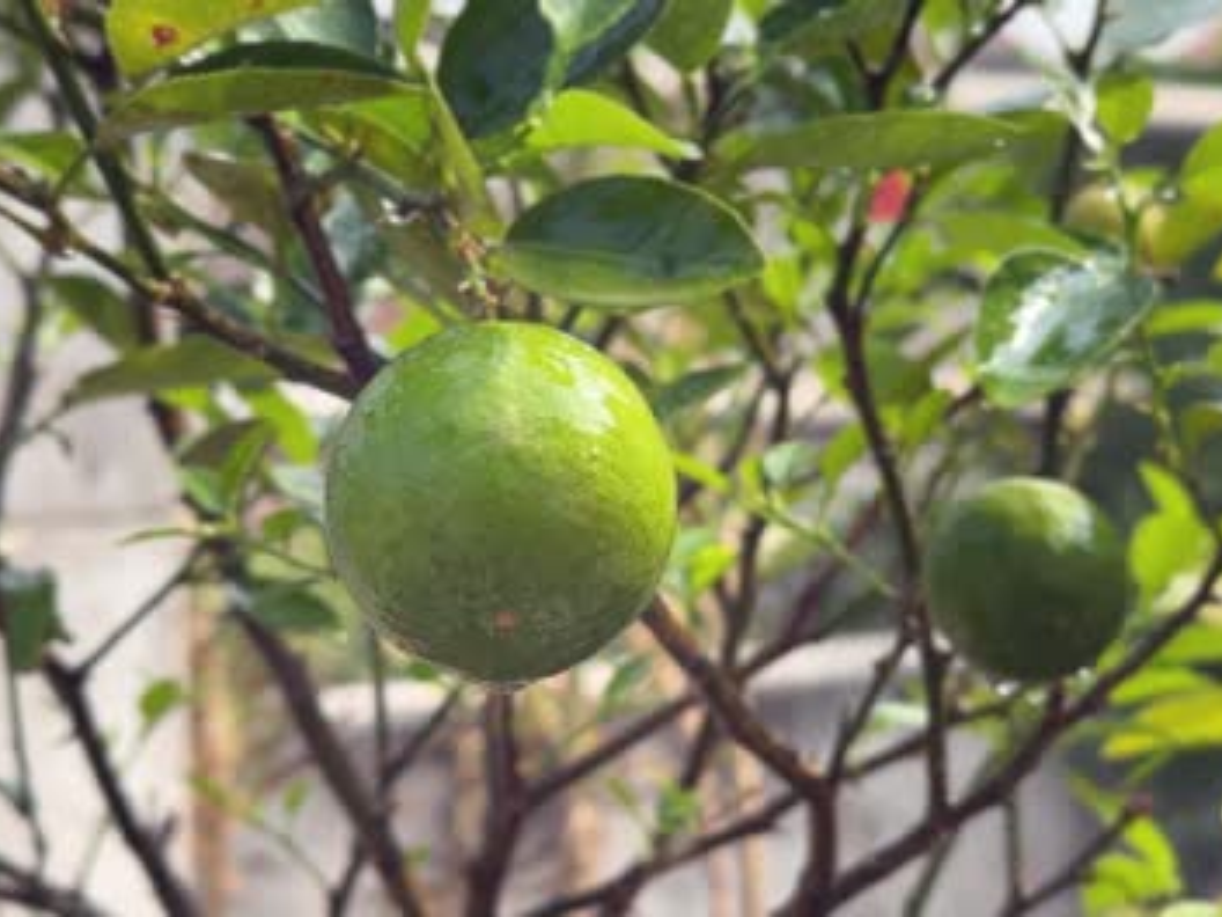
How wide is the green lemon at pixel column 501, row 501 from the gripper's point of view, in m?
I'd say 0.052 m.
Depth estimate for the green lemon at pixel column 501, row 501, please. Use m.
Roughly 0.387 m from the viewpoint.
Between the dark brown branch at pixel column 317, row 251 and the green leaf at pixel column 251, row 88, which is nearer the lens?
The green leaf, it seems.
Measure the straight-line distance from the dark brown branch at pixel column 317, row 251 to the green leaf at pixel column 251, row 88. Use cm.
Roughly 6.0 cm.
